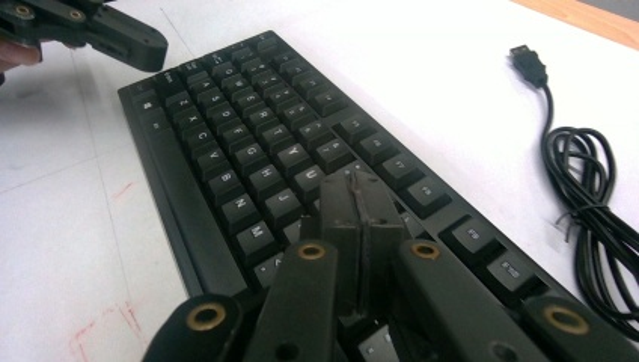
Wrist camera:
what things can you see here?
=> there's a keyboard, a cable with a usb plug, and some dark gripper parts on a white surface.
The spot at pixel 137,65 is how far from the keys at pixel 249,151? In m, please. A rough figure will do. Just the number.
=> 0.09
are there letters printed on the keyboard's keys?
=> yes, the keys have letters printed on them.
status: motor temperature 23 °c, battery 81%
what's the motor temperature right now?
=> 23 °c
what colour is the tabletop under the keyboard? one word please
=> white
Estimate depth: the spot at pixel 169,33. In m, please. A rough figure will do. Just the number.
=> 0.31
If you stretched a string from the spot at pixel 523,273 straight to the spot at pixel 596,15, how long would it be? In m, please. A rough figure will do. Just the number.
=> 0.29
